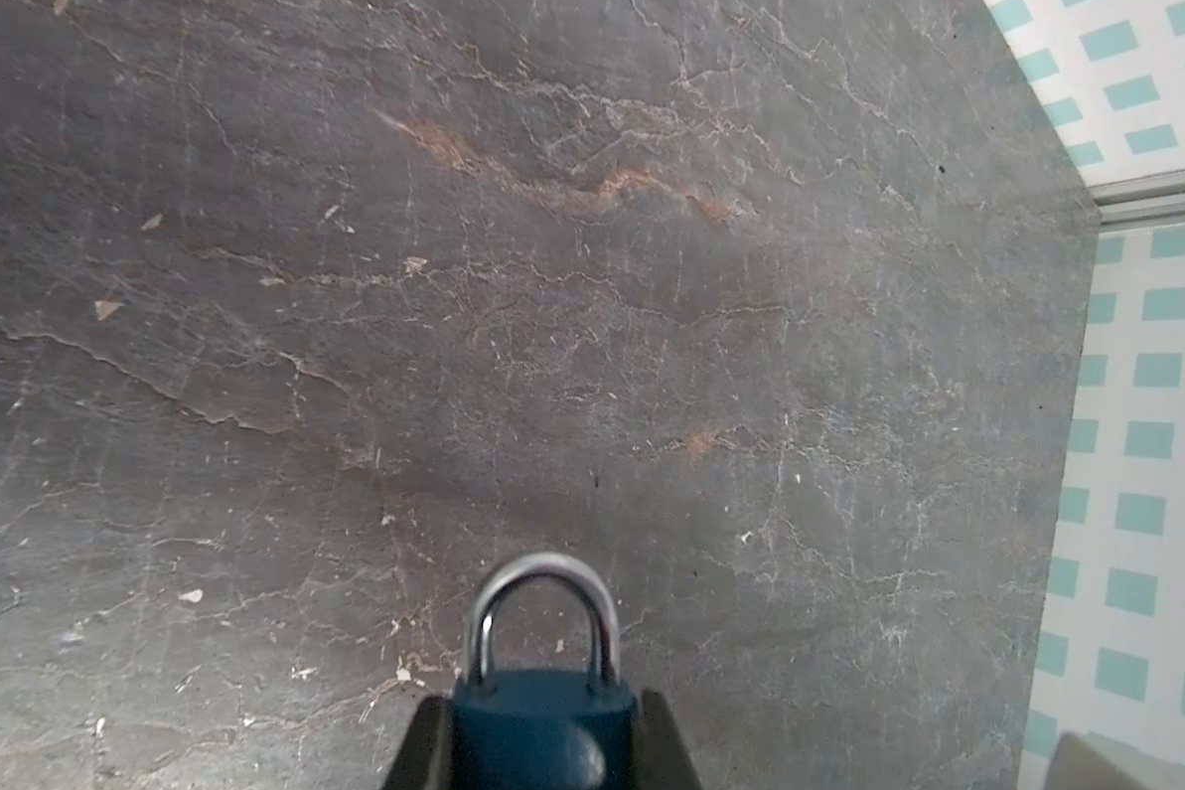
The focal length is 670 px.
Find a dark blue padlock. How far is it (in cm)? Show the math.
Location: (541, 722)
Edge pixels: (454, 721), (629, 724)
Span in the image = sqrt((629 - 454)^2 + (724 - 721)^2) = 175 px
Physical span: about 2.2 cm
Depth = focal length * physical span / span in the image = 670 * 2.2 / 175 = 8.4 cm
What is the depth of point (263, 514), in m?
0.195
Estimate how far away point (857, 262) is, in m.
0.376
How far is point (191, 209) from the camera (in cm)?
18.5
